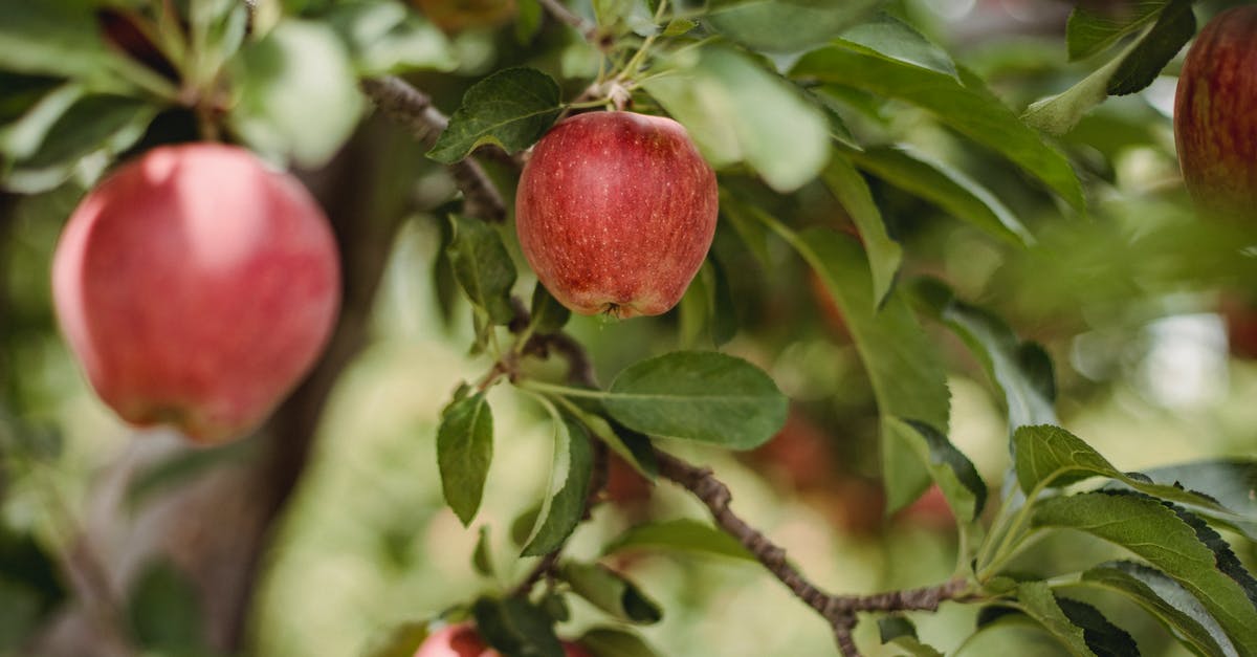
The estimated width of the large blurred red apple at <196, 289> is 0.074 m.
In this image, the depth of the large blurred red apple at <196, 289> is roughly 0.377 m.
